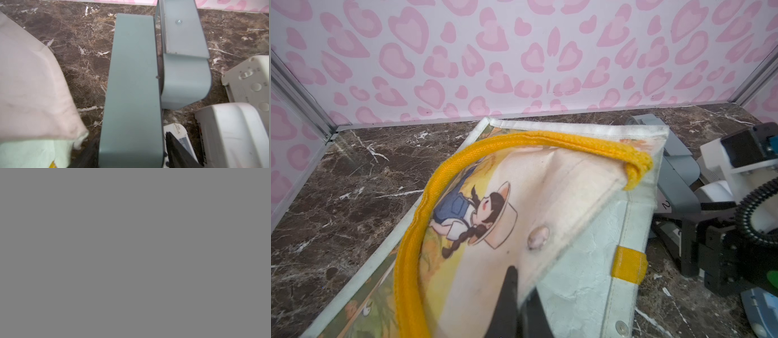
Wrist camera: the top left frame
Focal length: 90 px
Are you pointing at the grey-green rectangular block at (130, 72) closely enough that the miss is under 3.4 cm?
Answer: No.
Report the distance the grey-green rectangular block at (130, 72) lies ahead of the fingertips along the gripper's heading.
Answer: It's 1.2 cm.
